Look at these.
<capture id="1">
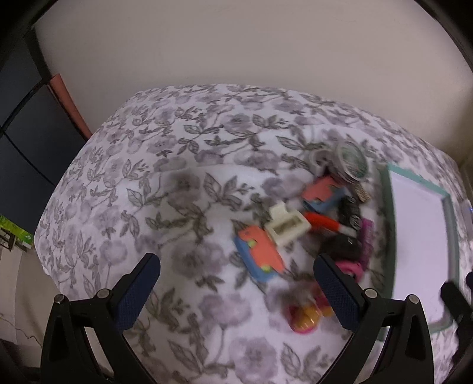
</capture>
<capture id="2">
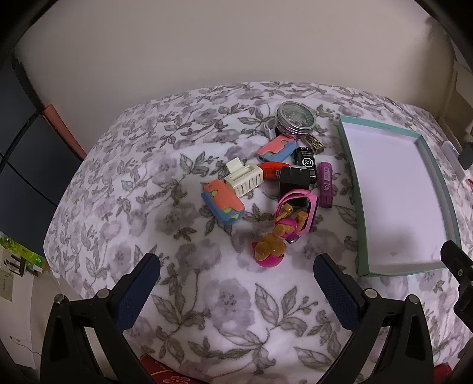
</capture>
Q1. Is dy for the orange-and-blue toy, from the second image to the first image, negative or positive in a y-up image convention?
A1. Negative.

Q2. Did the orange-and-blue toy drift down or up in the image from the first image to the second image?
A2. Up.

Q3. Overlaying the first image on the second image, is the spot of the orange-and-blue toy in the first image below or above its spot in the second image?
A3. Below.

